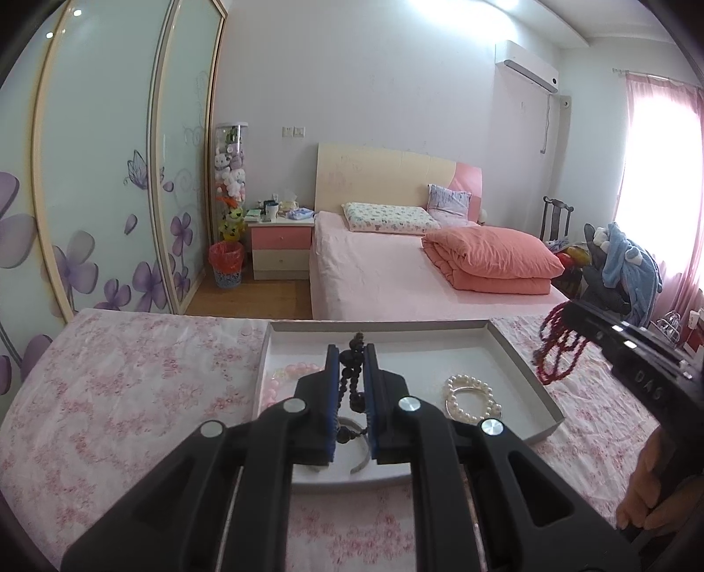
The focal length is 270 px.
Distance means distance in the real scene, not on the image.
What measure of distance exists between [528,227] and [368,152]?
2049 mm

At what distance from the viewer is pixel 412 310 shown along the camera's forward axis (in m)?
1.026

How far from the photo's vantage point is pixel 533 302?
1.164 meters

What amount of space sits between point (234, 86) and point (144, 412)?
2.250 m

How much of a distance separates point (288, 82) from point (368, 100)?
64.8cm

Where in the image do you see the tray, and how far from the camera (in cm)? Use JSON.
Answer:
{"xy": [433, 357], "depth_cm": 34.7}

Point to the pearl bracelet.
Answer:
(471,396)

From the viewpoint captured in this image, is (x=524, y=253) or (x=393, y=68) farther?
(x=393, y=68)

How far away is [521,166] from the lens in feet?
7.278

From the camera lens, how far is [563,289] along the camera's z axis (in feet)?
6.408

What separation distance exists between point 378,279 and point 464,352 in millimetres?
866

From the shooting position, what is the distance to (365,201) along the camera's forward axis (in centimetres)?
209.1

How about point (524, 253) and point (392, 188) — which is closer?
point (524, 253)

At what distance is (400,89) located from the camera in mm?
1751

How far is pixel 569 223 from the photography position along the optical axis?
6.918 feet

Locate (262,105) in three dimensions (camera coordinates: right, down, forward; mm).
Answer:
(-680, -1395, 1658)

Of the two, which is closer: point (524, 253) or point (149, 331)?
point (149, 331)

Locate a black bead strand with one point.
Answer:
(354, 374)

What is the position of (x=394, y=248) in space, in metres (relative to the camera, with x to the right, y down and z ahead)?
(0.254, -0.230, 1.575)

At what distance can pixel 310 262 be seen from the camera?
1.865 m
